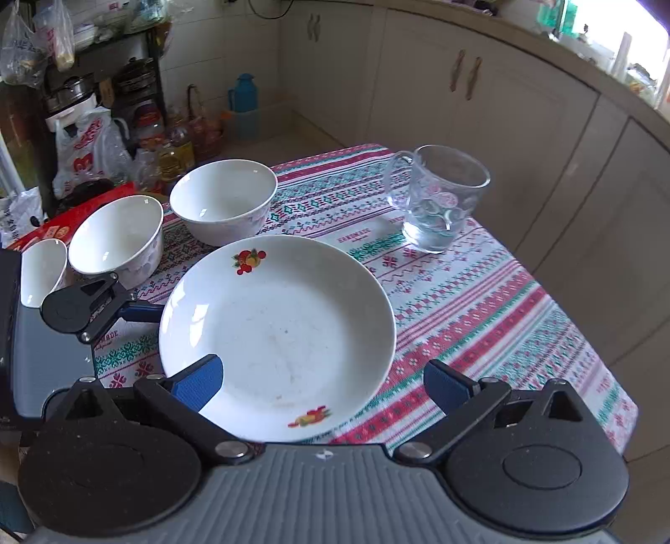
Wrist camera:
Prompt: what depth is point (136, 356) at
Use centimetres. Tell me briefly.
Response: Point (136, 356) appears at a camera distance of 23.4cm.

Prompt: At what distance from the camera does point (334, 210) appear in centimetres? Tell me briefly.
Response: Point (334, 210) appears at a camera distance of 36.3cm.

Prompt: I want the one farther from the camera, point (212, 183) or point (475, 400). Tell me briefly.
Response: Measured from the camera, the farther of point (212, 183) and point (475, 400) is point (212, 183).

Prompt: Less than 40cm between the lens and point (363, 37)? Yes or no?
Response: No

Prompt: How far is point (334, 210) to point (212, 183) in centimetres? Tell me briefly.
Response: distance from point (334, 210) to point (212, 183) is roughly 14.6cm

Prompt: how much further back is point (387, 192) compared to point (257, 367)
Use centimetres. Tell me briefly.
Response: Relative to point (257, 367), point (387, 192) is further back by 11.0cm.

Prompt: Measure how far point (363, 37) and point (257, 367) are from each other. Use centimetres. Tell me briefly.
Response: The 3D distance between point (363, 37) and point (257, 367) comes to 122.1cm.

